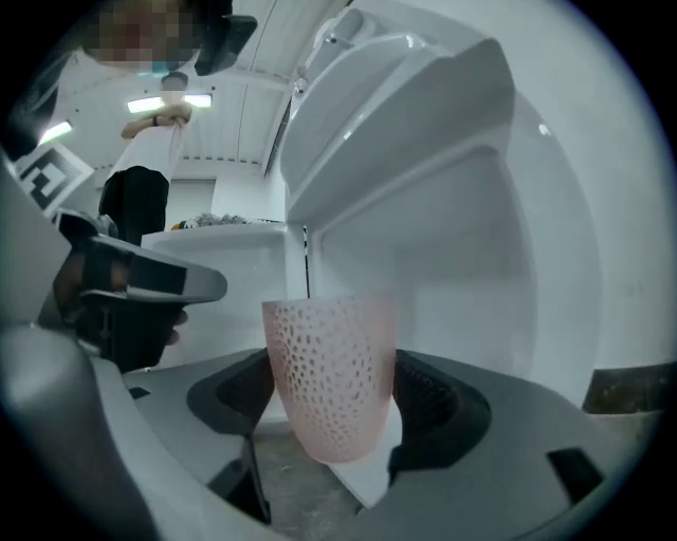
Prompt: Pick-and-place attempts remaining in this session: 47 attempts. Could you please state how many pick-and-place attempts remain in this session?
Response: There are 47 attempts remaining in this session.

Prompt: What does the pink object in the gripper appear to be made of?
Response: It appears to be made of a translucent material, such as plastic or frosted glass.

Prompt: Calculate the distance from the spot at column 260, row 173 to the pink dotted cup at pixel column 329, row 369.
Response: Around 377.9 cm

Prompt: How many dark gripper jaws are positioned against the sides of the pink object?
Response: There are two dark gripper jaws against its sides.

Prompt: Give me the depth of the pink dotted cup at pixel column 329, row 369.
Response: Around 6.4 cm

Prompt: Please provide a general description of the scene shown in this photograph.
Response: The wide-angle view shows a gripper holding a pale pink, translucent cup with a dotted pattern. Smooth white surfaces with raised edges lie behind it, in a bright indoor space. A person is partly visible at the left, beneath a white ceiling with lit lamps.

